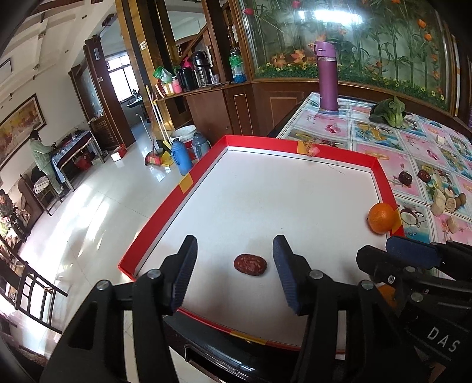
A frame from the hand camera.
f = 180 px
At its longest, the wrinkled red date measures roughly 2.8cm.
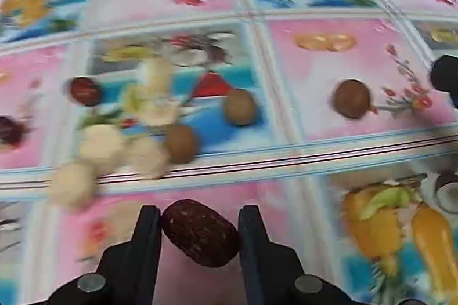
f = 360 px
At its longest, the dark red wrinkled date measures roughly 2.8cm.
